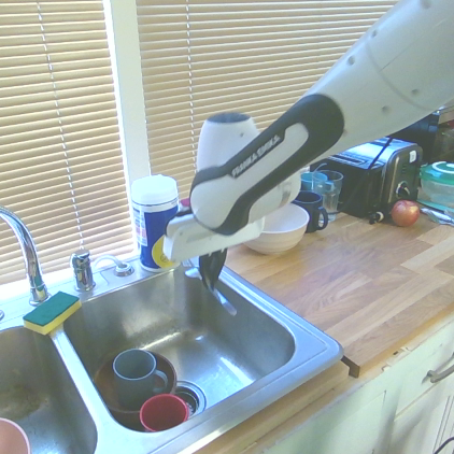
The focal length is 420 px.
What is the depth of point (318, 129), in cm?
44.1
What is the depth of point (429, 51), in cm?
37.6
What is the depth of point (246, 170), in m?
0.513
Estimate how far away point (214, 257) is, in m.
0.792
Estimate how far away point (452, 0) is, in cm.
35.6
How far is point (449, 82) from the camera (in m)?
0.387
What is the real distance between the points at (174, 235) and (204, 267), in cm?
13.8
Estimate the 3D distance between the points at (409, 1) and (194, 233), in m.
0.454
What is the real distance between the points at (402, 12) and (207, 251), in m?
0.480
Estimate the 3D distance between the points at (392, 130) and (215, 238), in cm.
37.5
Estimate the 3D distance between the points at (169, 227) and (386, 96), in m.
0.397
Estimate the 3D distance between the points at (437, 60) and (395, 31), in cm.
4.8
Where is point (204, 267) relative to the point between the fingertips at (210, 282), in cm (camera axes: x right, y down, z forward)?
-1.2, -3.4, -2.6
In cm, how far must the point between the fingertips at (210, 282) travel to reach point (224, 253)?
7.8
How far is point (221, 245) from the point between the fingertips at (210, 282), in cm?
10.4
